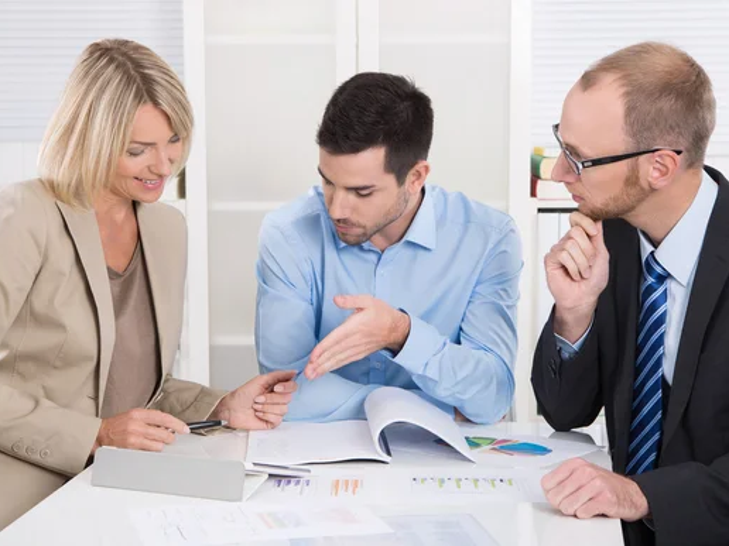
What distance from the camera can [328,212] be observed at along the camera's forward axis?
7.51ft

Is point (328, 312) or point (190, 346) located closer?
point (328, 312)

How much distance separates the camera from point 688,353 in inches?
67.2

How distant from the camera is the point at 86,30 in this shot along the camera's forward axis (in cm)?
424

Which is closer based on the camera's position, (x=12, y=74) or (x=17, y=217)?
(x=17, y=217)

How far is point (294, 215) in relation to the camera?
233cm

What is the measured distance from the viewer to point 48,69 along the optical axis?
4.29 m

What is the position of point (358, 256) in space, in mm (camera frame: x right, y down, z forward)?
(-14, -37, 2305)

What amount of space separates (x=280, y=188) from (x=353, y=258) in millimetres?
1567

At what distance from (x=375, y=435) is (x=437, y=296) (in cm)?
63

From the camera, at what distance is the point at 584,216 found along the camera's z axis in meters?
1.93

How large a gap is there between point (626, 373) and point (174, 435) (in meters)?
0.80

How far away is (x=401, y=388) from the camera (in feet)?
7.08

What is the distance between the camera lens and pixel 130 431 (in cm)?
180

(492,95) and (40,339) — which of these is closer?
(40,339)

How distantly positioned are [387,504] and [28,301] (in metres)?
0.84

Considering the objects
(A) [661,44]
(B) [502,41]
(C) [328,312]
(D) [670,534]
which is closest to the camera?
(D) [670,534]

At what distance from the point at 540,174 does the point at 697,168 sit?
80.6 inches

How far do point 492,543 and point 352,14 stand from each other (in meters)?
2.70

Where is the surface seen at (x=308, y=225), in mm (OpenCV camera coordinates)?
(-124, -107, 2322)

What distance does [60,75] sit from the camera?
14.1ft

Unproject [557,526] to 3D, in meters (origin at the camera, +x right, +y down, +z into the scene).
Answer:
(0.26, 0.35, 1.42)

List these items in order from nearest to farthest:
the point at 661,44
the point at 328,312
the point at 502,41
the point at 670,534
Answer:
the point at 670,534
the point at 661,44
the point at 328,312
the point at 502,41
